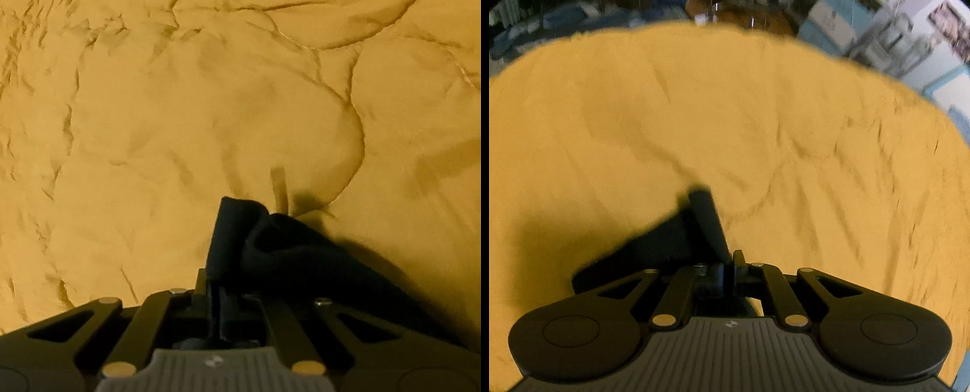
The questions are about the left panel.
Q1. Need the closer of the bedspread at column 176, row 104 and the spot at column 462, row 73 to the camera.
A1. The spot at column 462, row 73

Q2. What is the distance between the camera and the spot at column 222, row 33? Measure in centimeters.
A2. 20.9 centimeters

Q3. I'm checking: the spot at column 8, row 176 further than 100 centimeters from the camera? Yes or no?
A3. No

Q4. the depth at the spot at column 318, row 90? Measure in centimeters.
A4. 16.3 centimeters

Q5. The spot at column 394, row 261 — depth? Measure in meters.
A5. 0.129 meters

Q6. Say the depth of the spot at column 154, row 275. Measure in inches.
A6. 9.3 inches

